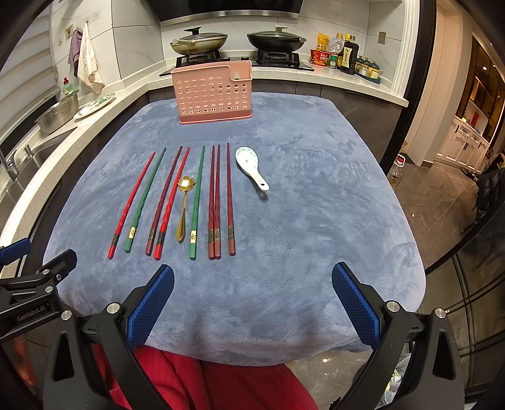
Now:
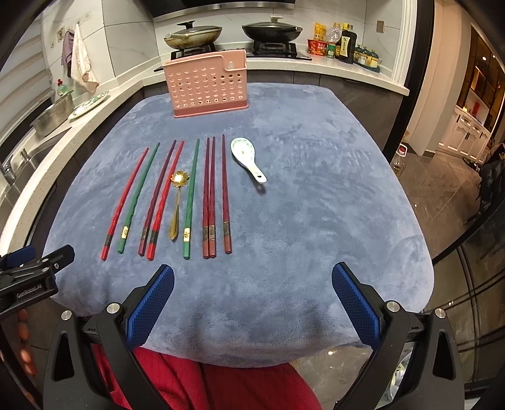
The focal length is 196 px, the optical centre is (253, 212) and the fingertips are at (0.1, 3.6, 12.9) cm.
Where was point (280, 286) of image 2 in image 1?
[279, 286]
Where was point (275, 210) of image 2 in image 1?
[276, 216]
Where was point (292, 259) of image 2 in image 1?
[291, 261]
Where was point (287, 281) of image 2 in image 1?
[286, 282]
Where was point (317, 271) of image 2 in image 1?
[314, 273]
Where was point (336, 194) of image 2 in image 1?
[333, 202]
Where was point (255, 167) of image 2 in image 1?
[258, 176]
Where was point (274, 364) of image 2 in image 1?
[272, 364]
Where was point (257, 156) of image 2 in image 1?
[259, 165]
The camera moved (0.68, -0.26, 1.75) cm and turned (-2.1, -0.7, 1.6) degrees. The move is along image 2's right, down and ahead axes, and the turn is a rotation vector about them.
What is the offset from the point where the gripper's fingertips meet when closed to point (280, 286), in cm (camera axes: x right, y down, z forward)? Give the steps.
Same point in image 1: (279, 286)
Lens distortion: small
Without the rotation = (279, 286) rotated by (2.1, 0.7, -1.6) degrees = (283, 277)
Parallax in y = 277 - 286 = -9 px, too small to triangulate
Depth ≈ 19.4 cm
Right of the camera ≈ 2.8 cm
Down from the camera ≈ 7.8 cm
From the fingertips = (right, down, depth) - fingertips = (2.8, 7.8, 19.4) - (0.1, 3.6, 12.9) = (2.7, 4.2, 6.5) cm
Would the fingertips close on that exact spot? no
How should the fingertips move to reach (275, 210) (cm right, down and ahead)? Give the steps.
Same point in image 1: (276, 216)
Lens distortion: small
Without the rotation = (276, 216) rotated by (2.1, 0.7, -1.6) degrees = (278, 208)
Parallax in x = 278 - 275 = 3 px, too small to triangulate
Depth ≈ 25.1 cm
Right of the camera = (x - centre x) · depth / focal length = (275 - 253) · 25.1 / 196 = 2.8 cm
Down from the camera = (y - centre y) · depth / focal length = (210 - 212) · 25.1 / 196 = -0.3 cm
From the fingertips = (right, down, depth) - fingertips = (2.8, -0.3, 25.1) - (0.1, 3.6, 12.9) = (2.7, -3.9, 12.2) cm
Would the fingertips close on that exact spot? no
